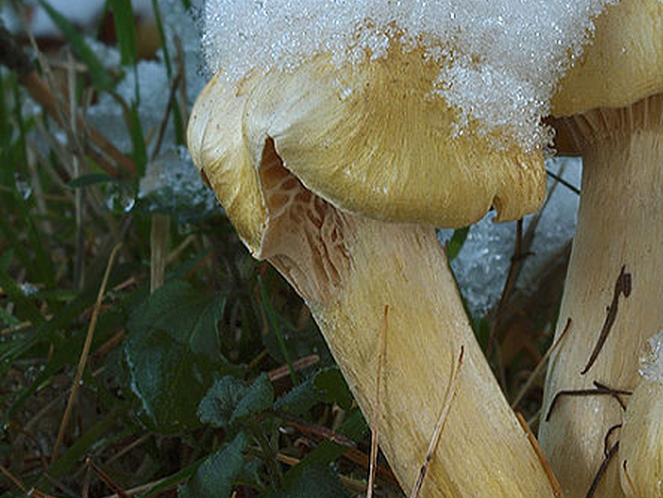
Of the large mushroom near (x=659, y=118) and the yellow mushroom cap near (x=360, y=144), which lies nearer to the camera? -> Should be the yellow mushroom cap.
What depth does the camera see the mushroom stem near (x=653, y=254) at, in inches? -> Close to 8.9 in.
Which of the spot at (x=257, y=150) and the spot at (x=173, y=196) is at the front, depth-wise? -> the spot at (x=257, y=150)
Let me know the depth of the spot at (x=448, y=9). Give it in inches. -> It's roughly 7.8 in from the lens.
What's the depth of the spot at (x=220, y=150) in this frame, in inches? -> Roughly 8.0 in from the viewpoint.
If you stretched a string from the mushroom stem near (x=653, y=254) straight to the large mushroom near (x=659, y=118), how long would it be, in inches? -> It comes to 0.8 in.
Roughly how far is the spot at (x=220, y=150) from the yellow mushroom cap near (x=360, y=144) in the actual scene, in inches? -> roughly 0.8 in
